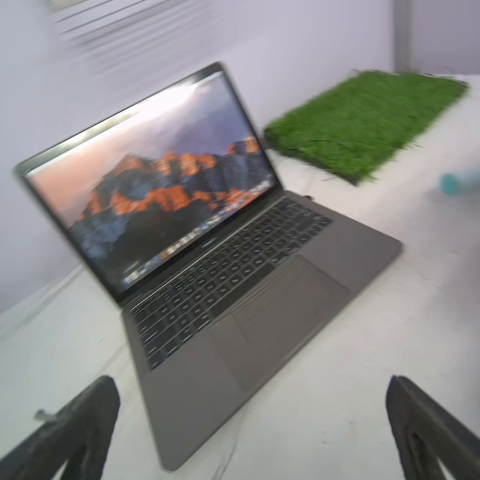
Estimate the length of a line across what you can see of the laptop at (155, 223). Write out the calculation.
Real span ≈ 35.2 cm
Opposite edges: (71, 137), (287, 360)
Apparent span = √((287 − 71)² + (360 − 137)²) = 310 px
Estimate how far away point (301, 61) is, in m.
0.603
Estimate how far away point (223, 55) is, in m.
0.523
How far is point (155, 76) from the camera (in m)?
0.485
